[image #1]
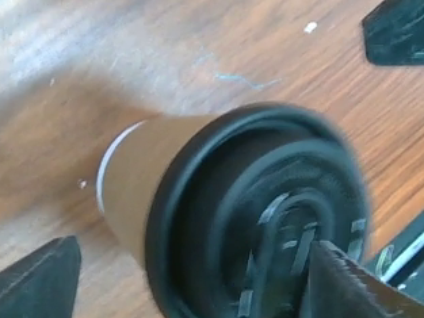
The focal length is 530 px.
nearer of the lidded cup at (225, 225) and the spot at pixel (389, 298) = the spot at pixel (389, 298)
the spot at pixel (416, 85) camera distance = 13.7 inches
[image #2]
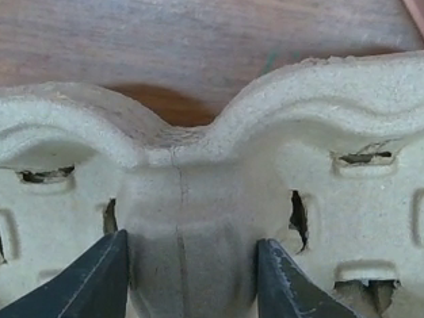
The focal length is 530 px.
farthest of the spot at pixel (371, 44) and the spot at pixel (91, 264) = the spot at pixel (371, 44)
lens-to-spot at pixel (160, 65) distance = 8.1 inches
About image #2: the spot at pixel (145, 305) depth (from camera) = 5.7 inches
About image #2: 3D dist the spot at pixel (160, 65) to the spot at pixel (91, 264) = 4.2 inches
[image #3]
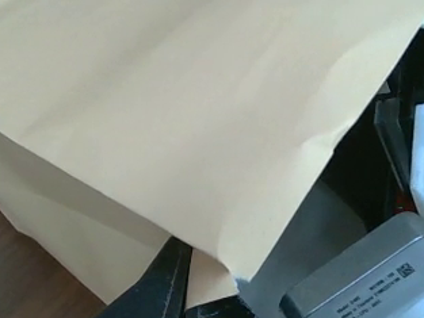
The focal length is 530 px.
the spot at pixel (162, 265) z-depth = 4.6 inches
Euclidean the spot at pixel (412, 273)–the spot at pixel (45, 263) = 11.1 inches
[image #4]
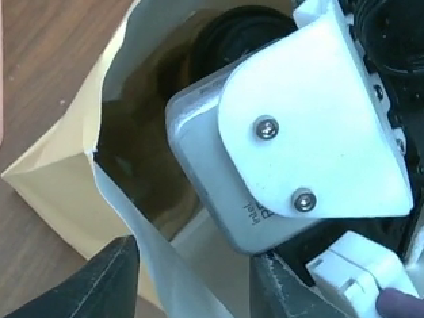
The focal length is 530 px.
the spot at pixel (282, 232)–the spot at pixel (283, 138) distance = 1.0 inches
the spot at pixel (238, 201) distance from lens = 5.1 inches
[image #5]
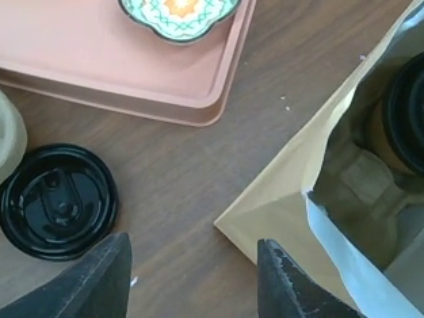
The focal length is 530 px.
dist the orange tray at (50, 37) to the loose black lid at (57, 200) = 5.5 inches
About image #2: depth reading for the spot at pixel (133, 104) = 7.3 inches
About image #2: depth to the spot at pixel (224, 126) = 5.3 inches
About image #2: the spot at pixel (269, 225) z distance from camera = 6.3 inches
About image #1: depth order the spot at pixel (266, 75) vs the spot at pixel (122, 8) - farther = the spot at pixel (266, 75)
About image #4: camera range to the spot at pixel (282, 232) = 5.2 inches
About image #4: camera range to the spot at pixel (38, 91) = 17.1 inches
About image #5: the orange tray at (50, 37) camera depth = 17.6 inches
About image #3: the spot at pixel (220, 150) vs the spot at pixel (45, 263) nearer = the spot at pixel (220, 150)
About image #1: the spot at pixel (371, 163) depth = 13.3 inches
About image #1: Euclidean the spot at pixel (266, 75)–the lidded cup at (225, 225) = 5.7 inches
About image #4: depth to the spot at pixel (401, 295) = 4.6 inches
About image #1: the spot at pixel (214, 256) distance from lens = 6.1 inches
